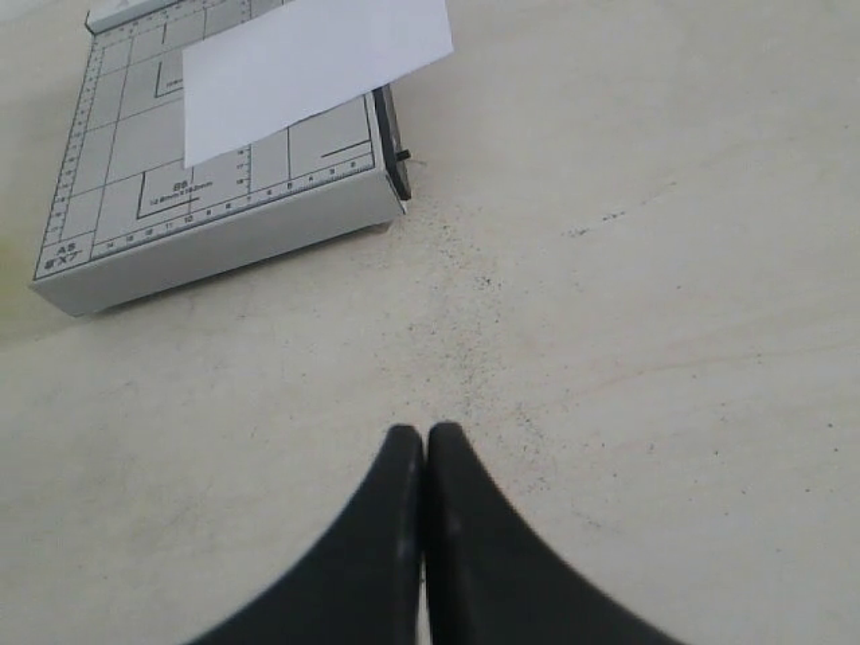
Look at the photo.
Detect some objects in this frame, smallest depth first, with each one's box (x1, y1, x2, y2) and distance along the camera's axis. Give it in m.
gray paper cutter: [31, 0, 410, 314]; 0.314 m
white paper sheet: [183, 0, 453, 167]; 0.346 m

